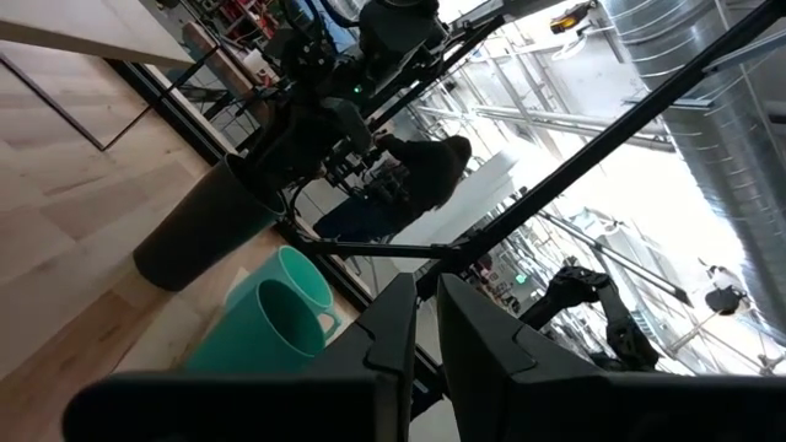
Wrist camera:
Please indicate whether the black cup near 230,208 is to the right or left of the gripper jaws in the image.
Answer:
left
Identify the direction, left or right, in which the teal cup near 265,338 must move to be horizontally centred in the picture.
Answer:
right
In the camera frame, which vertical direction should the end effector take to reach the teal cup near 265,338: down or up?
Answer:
down
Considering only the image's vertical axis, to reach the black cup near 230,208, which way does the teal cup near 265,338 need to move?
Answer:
up
